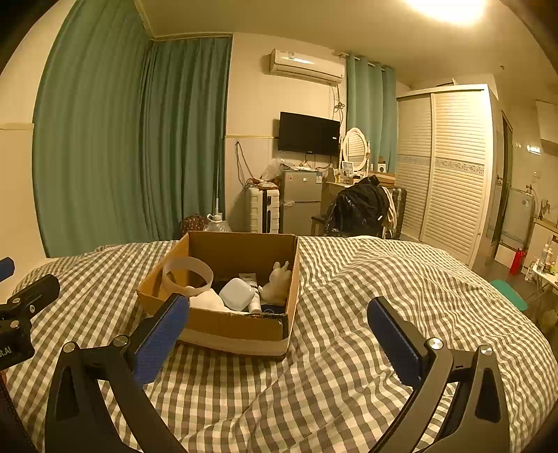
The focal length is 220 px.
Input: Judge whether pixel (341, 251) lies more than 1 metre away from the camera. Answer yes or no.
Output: No.
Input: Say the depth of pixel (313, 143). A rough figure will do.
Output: Estimated at 2.3 metres.
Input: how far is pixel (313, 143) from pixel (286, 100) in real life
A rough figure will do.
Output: About 0.6 metres apart.
